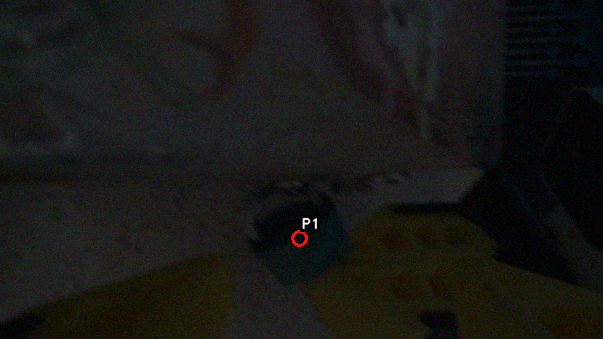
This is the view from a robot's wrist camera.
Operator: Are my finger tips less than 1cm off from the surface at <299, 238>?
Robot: no
